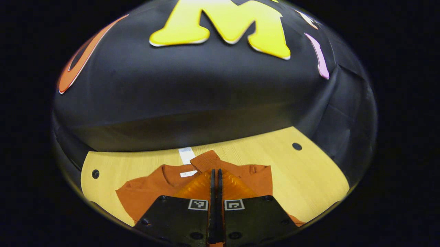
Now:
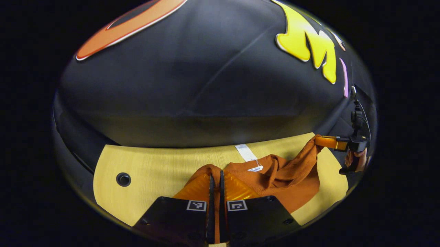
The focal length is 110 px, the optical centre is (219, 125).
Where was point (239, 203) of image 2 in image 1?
on the gripper
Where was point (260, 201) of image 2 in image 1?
on the gripper
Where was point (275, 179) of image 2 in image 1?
hidden
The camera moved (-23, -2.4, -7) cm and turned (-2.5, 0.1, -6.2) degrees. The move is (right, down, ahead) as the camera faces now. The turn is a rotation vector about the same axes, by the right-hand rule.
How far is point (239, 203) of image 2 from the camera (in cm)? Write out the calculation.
Same point in image 1: it moves with the camera, so can't triangulate
Depth ≈ 6.1 cm
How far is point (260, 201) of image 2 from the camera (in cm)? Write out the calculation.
Same point in image 1: it moves with the camera, so can't triangulate
Depth ≈ 6.0 cm
